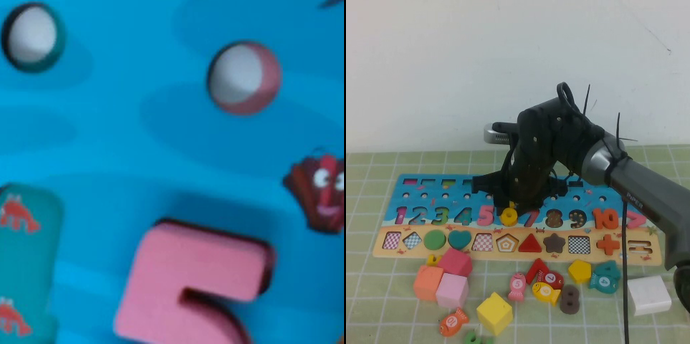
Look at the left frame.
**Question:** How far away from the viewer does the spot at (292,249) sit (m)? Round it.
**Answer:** 0.14

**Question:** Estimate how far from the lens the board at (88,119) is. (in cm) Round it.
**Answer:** 14

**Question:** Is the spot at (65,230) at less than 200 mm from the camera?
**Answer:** Yes.

